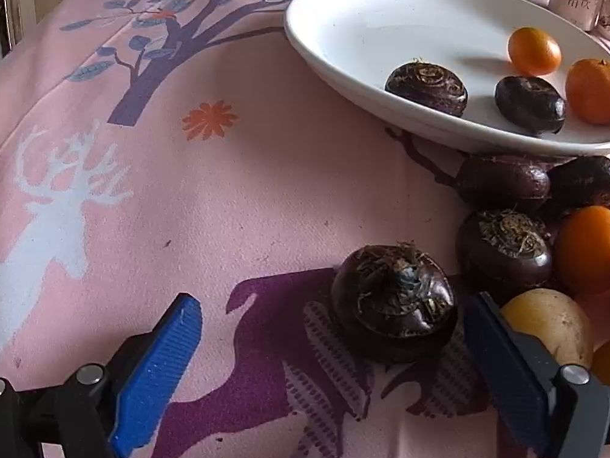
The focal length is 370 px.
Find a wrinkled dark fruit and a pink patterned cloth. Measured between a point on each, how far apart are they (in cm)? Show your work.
Wrinkled dark fruit: pixel (392, 297), depth ≈ 10.9 cm
Pink patterned cloth: pixel (153, 147), depth ≈ 18.5 cm
Offset in the image plane ≈ 12.9 cm
Depth offset = 18.5 - 10.9 = 7.6 cm
Straight-line distance = √(offset in the image plane² + depth offset²) = √(12.9² + 7.6²) = 15.0 cm
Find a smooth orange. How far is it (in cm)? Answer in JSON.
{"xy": [598, 86], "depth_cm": 17.6}
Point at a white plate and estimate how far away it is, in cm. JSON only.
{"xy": [355, 28], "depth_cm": 26.2}
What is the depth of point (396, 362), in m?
0.115
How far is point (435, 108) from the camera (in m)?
0.170
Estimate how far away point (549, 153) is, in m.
0.140
